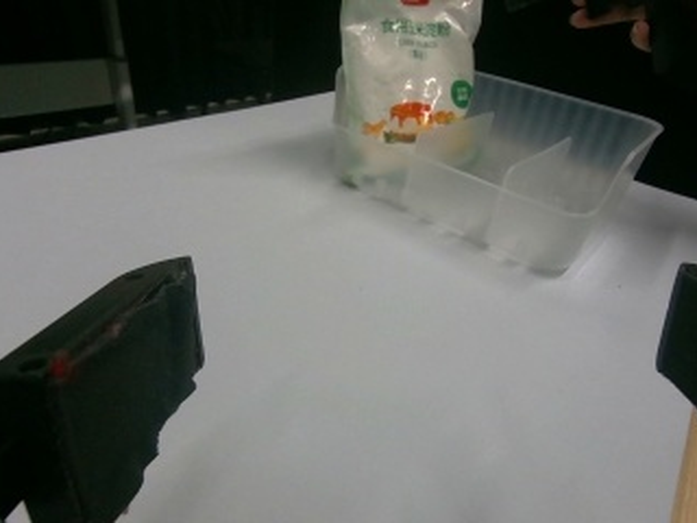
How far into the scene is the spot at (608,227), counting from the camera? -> I'd estimate 38.6 centimeters.
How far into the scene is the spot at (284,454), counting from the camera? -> I'd estimate 19.2 centimeters.
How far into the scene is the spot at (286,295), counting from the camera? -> I'd estimate 27.9 centimeters.
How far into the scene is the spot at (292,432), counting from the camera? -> I'd estimate 20.1 centimeters.
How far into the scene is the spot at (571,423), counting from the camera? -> I'd estimate 21.4 centimeters.
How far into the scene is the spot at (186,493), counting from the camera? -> I'd estimate 17.7 centimeters.
